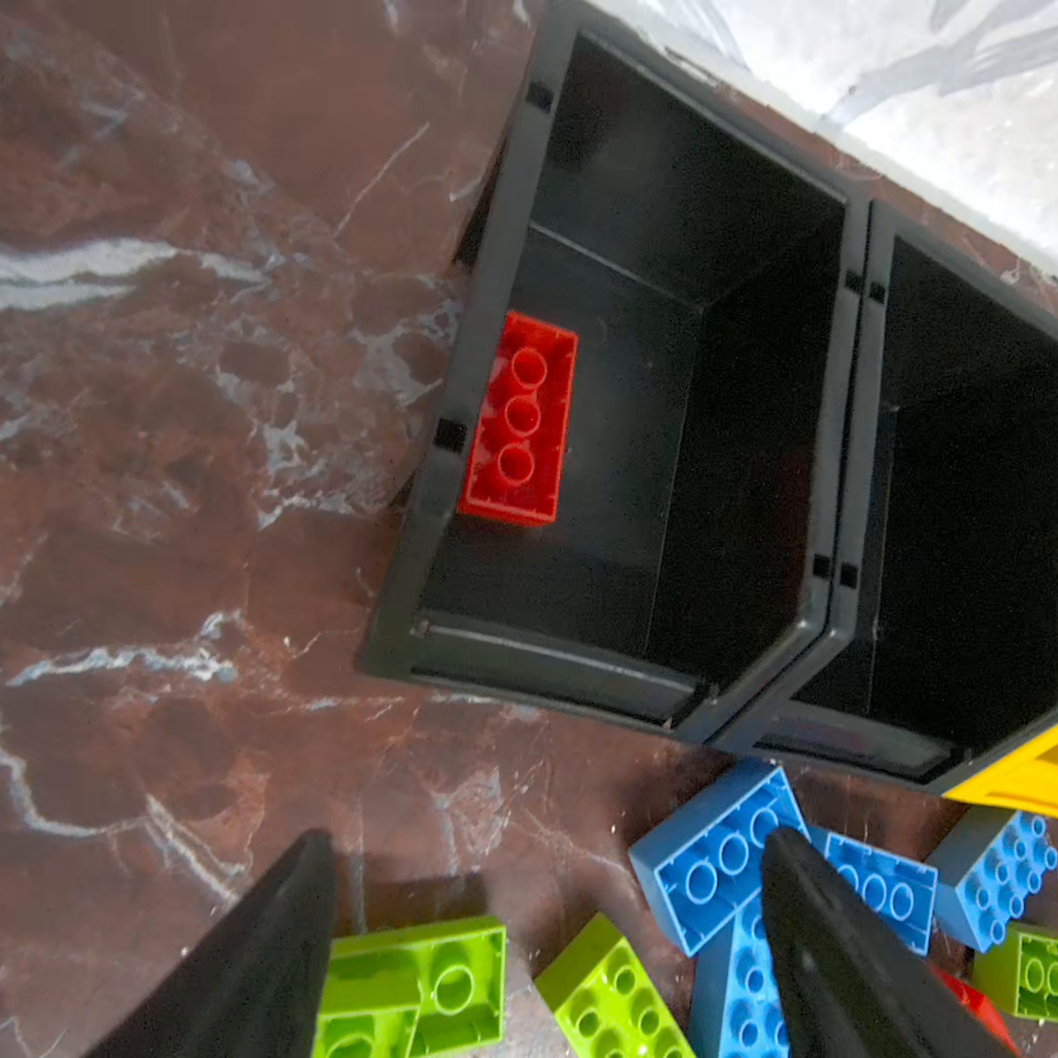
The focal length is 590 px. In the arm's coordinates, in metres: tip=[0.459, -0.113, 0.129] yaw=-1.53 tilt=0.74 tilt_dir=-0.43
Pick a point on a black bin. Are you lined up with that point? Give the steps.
Black bin: pixel (557, 665)
Where the gripper would land if lowered straight down: (417, 746)
Gap right in the picture ≈ 0.031 m
Gap up in the picture ≈ 0.026 m
Picture right, in the arm's axes = (cos(yaw), sin(yaw)) = (cos(-1.53), sin(-1.53)) = (0.041, -0.999)
Picture up, in the arm's axes = (-sin(yaw), cos(yaw)) = (0.999, 0.041)
Move = gap right * picture right + gap up * picture up = 0.031 * (0.041, -0.999) + 0.026 * (0.999, 0.041) = (0.027, -0.030) m
Goal = tip + move = (0.459, -0.113) + (0.027, -0.030) = (0.486, -0.143) m
Distance to move = sqrt(0.027^2 + (-0.030)^2) = 0.040 m
Lined up (within 0.02 m)? 0.040 >= 0.02, so no
